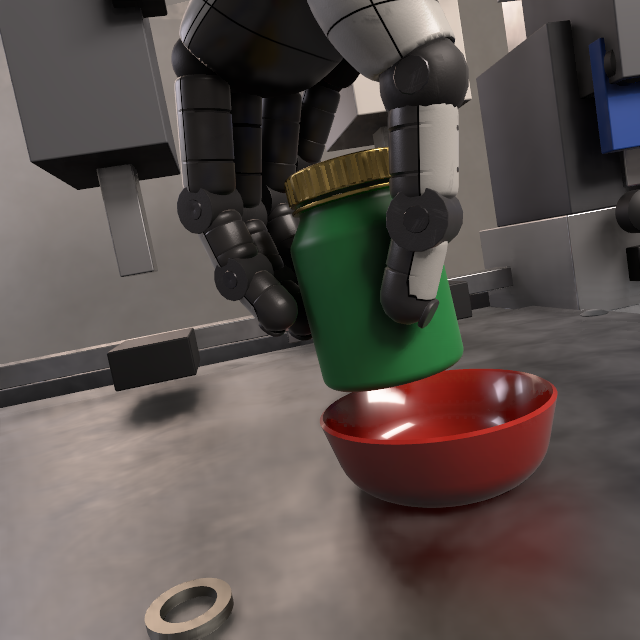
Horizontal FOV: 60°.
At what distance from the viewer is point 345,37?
7.53 inches

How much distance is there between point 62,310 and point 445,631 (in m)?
2.683

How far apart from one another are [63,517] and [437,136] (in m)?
0.273

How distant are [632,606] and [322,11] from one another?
212 mm

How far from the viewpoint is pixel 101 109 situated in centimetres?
48.9

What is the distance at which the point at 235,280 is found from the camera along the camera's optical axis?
0.251 metres

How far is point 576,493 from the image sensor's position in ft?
0.743

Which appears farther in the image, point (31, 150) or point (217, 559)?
point (31, 150)

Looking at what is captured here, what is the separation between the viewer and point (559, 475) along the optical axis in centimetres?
24.5

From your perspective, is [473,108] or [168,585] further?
[473,108]

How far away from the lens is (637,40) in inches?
22.62

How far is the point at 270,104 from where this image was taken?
11.17 inches

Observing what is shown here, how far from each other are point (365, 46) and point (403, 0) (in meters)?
0.018

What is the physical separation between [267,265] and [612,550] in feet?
0.584

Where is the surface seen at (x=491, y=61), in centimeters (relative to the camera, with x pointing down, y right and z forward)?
(-132.2, 87.7, 281.1)

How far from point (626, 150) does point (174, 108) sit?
2311 mm

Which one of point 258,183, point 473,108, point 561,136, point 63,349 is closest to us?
point 258,183

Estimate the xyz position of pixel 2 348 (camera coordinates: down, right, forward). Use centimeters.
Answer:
(13.0, -145.0, 251.1)

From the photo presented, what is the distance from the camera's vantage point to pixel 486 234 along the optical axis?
824 mm

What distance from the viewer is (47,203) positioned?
8.191ft

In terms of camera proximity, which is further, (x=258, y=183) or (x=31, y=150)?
(x=31, y=150)

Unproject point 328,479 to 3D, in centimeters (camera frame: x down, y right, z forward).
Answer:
(8.3, 0.4, 28.7)

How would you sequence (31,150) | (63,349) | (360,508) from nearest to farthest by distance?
(360,508), (31,150), (63,349)
